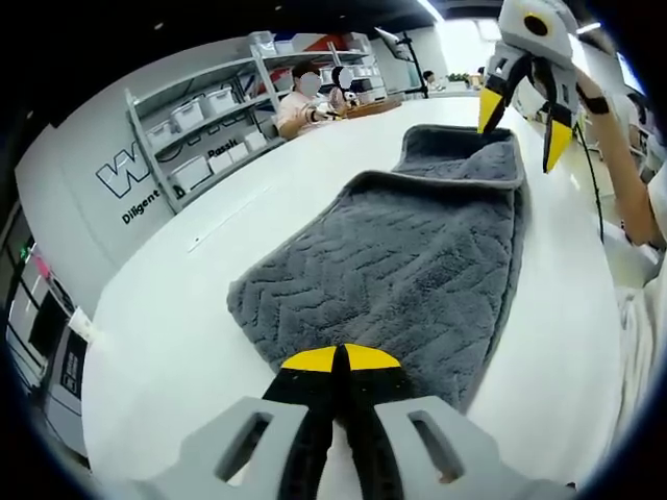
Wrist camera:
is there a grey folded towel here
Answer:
Yep.
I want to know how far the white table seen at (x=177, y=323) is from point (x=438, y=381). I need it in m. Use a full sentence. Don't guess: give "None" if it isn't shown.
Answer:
The distance of the white table seen at (x=177, y=323) from point (x=438, y=381) is about 0.268 m.
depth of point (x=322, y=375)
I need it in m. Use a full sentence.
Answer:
The z-distance from the camera to point (x=322, y=375) is 0.076 m.
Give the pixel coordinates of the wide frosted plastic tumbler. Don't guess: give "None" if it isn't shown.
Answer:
None
